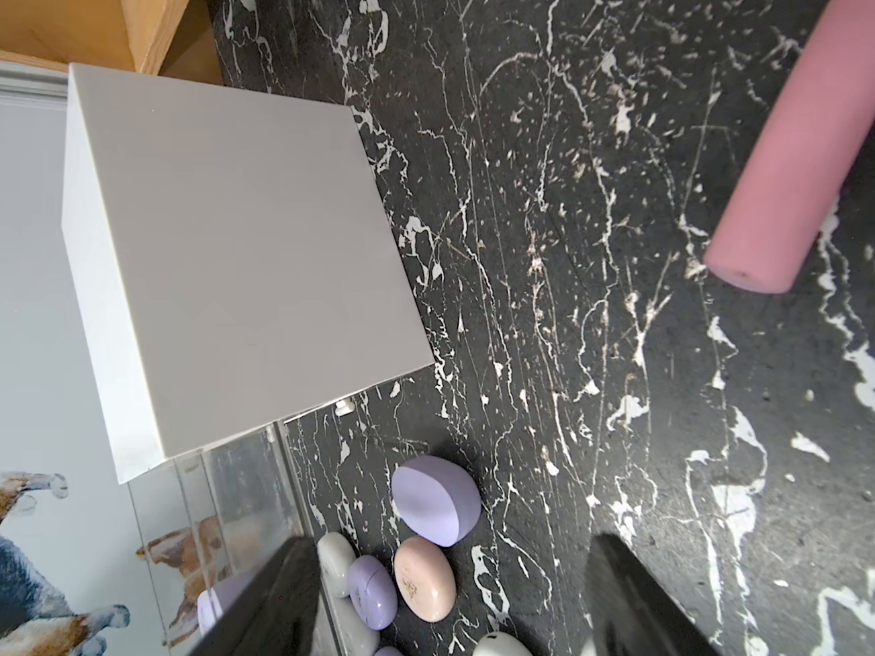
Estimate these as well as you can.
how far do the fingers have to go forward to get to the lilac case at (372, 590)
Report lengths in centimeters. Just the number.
15.1

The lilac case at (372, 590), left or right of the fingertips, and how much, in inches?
left 2.5

